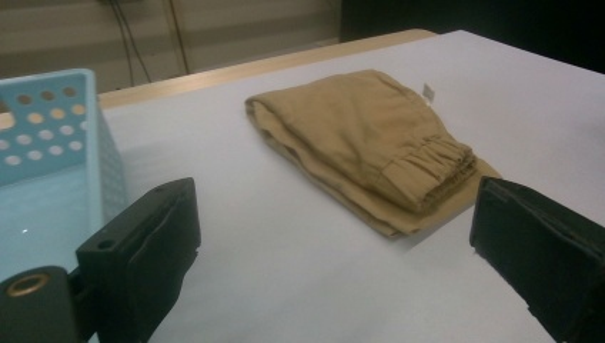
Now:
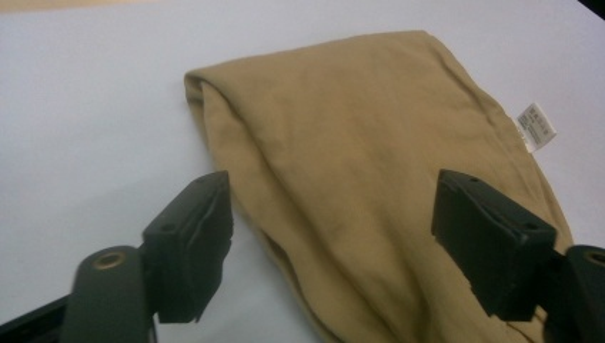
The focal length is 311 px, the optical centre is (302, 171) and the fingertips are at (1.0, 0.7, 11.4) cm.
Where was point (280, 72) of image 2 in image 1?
[290, 92]
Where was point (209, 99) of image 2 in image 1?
[257, 109]
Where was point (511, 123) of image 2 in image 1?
[419, 96]
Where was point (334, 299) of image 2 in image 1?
[321, 170]
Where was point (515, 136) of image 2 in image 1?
[421, 101]
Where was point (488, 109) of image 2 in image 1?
[406, 93]
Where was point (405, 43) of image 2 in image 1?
[360, 75]
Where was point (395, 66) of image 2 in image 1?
[353, 84]
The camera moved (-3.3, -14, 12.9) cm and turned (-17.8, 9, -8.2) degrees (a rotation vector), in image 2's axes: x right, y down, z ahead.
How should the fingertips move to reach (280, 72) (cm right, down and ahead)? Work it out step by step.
Match in image 1: (290, 92)
Lens distortion: small
With the camera's turn undone = (290, 92) rotated by (17.8, -9, 8.2) degrees = (256, -31)
Parallax in y = -31 − 72 = -103 px
Pixels from centre = -31 − 171 = -202 px
Depth = (focal length × move down − pixels from centre × move ahead) ÷ parallax = (311 × (-14) − (-202) × 12.9) ÷ (-103) = (-4354 − (-2605.8)) ÷ (-103) = -1748.2 ÷ (-103) = 17.0 cm
Right of the camera = (x − centre x) × depth ÷ focal length = (280 − 302) × 17.0 ÷ 311 = -1.2 cm
Down from the camera = (y − centre y) × depth ÷ focal length = (72 − 171) × 17.0 ÷ 311 = -5.4 cm
From the fingertips = (right, down, depth) − fingertips = (-1.2, -5.4, 17.0) − (1.0, 0.7, 11.4) = (-2.2, -6.1, 5.6) cm
Between the fingers? no
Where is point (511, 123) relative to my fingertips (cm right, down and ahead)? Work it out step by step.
Match in image 1: (419, 96)
Lens distortion: small
With the camera's turn undone = (419, 96) rotated by (17.8, -9, 8.2) degrees = (394, 5)
Parallax in y = 5 − 123 = -118 px
Pixels from centre = 5 − 171 = -166 px
Depth = (focal length × move down − pixels from centre × move ahead) ÷ parallax = (311 × (-14) − (-166) × 12.9) ÷ (-118) = (-4354 − (-2141.4)) ÷ (-118) = -2212.6 ÷ (-118) = 18.8 cm
Right of the camera = (x − centre x) × depth ÷ focal length = (511 − 302) × 18.8 ÷ 311 = 12.6 cm
Down from the camera = (y − centre y) × depth ÷ focal length = (123 − 171) × 18.8 ÷ 311 = -2.9 cm
From the fingertips = (right, down, depth) − fingertips = (12.6, -2.9, 18.8) − (1.0, 0.7, 11.4) = (11.6, -3.6, 7.4) cm
Between the fingers? no
